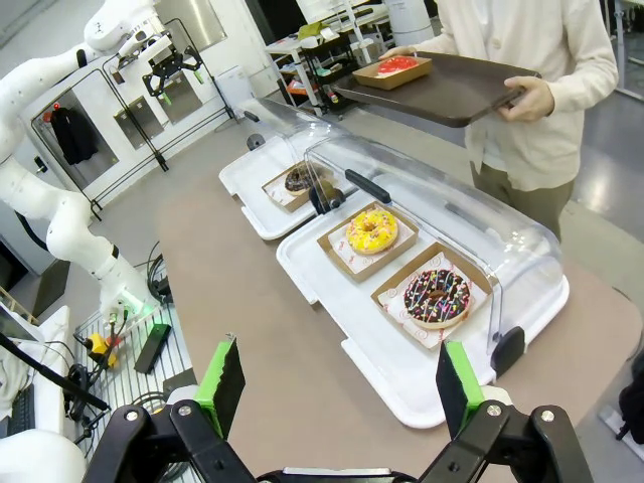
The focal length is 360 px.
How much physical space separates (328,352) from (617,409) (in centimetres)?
109.8

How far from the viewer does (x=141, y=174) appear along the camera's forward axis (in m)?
3.909

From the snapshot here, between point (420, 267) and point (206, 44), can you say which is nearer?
point (420, 267)

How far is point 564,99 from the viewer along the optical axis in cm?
44.1

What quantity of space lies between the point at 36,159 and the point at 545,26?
438.7 cm

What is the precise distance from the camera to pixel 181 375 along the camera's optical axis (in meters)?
0.779

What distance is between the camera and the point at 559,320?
16.63 inches

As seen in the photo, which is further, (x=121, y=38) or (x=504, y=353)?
(x=121, y=38)

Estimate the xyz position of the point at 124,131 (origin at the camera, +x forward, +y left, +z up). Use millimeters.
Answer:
(3568, 2249, 1343)

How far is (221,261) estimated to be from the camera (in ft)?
2.609

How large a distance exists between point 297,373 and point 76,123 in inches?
161.58

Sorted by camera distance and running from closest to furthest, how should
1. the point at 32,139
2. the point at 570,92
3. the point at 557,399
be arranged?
the point at 557,399, the point at 570,92, the point at 32,139

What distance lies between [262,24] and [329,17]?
0.991m

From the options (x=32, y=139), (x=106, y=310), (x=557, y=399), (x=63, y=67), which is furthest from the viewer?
(x=32, y=139)

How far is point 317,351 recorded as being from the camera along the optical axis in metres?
0.546

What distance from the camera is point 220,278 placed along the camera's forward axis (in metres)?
0.757

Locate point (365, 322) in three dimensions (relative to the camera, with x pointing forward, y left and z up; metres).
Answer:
(0.542, -0.065, -0.110)

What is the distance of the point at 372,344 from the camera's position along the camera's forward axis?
20.14 inches

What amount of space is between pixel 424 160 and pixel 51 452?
7.661 ft

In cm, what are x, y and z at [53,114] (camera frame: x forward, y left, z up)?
(297.6, 289.8, 146.2)

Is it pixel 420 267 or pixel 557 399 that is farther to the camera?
pixel 420 267

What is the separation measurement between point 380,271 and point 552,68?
495 mm

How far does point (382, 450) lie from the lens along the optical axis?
1.334 feet
